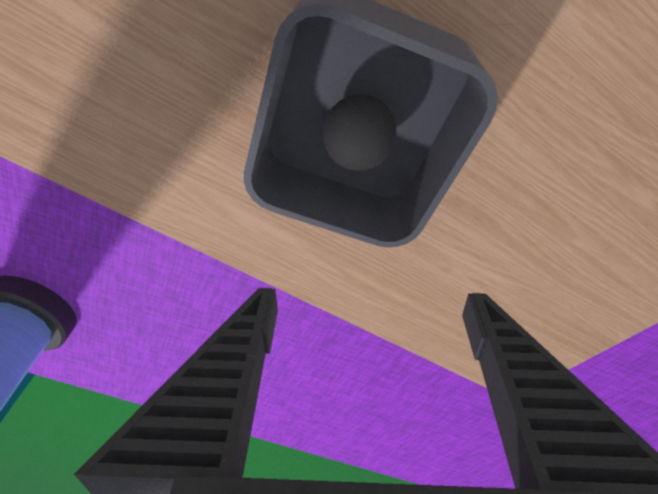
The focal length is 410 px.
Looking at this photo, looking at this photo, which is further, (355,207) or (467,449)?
(467,449)

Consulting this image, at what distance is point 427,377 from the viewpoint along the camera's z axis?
0.436 metres

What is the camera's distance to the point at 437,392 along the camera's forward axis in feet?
1.486

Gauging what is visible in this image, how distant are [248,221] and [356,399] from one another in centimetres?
27.0

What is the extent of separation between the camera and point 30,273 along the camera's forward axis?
38.3 centimetres

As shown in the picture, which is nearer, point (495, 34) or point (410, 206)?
point (495, 34)

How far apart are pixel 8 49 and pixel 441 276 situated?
334 mm

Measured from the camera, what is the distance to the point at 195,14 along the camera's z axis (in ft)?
0.749

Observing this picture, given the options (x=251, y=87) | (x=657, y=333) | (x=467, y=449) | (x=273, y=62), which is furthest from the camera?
(x=467, y=449)

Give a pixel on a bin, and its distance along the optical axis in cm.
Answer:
(385, 71), 23.6 cm

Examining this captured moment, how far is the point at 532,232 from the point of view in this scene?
302mm

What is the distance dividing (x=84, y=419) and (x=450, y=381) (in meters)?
2.422

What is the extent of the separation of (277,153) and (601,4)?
0.197m

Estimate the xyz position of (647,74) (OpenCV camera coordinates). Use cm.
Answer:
(17.8, -9.6, 22.8)

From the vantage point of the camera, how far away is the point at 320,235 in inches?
12.64

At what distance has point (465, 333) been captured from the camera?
0.382 metres

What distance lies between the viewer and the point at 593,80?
0.233 metres

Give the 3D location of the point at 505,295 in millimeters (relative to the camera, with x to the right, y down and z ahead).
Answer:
(149, 41, 346)
